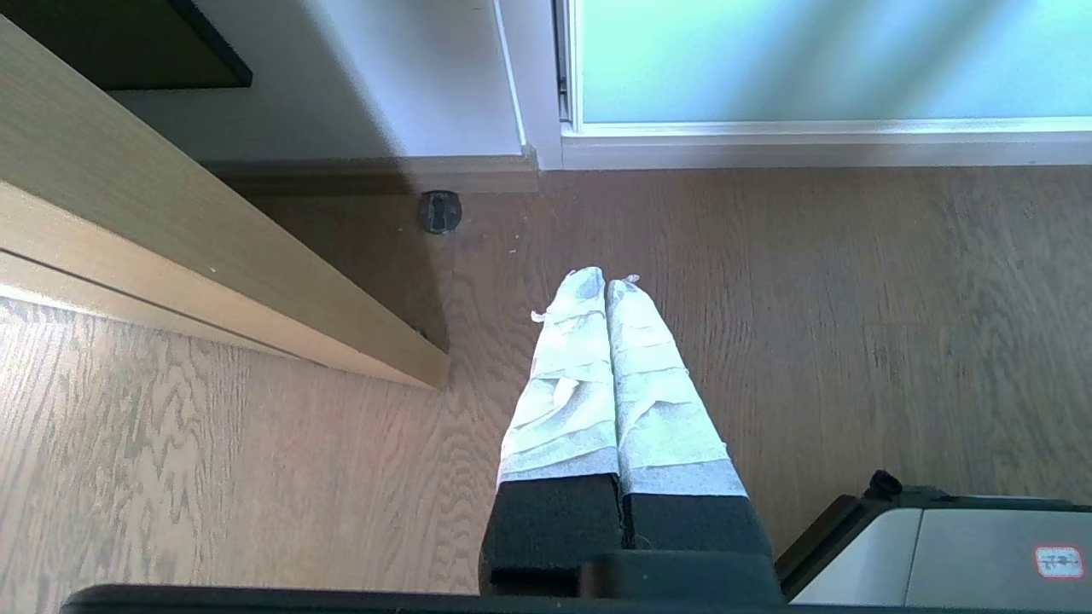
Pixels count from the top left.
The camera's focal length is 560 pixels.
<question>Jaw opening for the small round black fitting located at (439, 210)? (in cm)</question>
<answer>6.0 centimeters</answer>
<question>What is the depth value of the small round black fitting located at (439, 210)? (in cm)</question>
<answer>76.3 centimeters</answer>
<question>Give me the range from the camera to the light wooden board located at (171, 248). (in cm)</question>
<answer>23.2 centimeters</answer>
